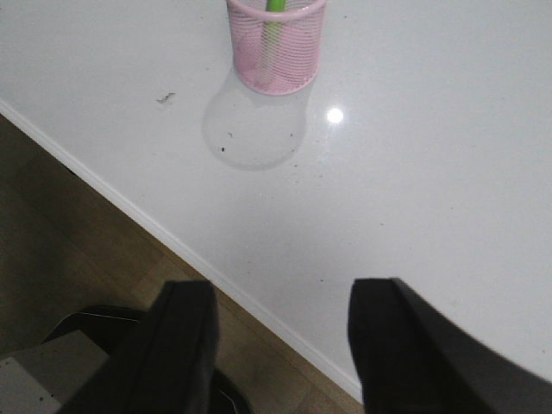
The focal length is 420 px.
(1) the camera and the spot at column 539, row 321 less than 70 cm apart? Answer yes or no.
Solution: yes
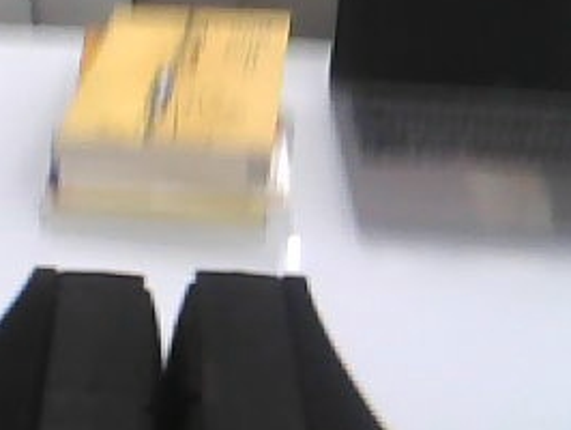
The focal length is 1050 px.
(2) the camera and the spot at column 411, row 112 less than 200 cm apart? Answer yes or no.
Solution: yes
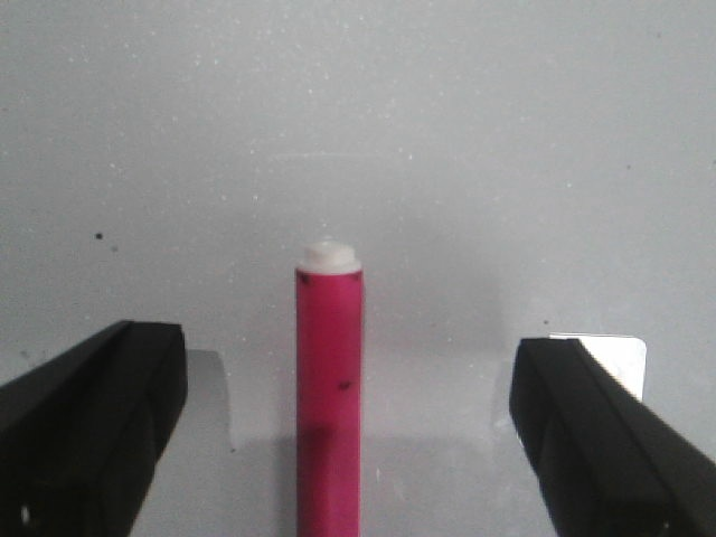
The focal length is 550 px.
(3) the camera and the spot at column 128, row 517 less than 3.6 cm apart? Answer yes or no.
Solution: no
